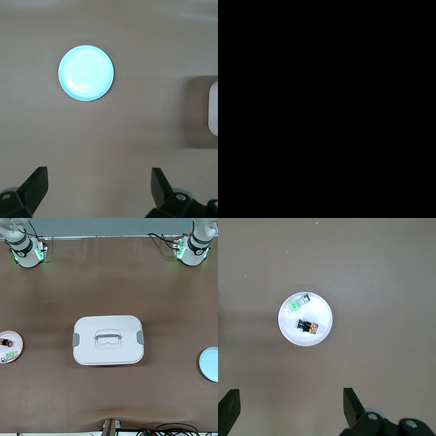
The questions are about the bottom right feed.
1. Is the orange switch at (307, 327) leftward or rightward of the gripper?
right
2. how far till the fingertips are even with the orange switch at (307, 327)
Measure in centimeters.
about 43.3 cm
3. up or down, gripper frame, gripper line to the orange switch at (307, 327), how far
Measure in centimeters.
up 1.1 cm
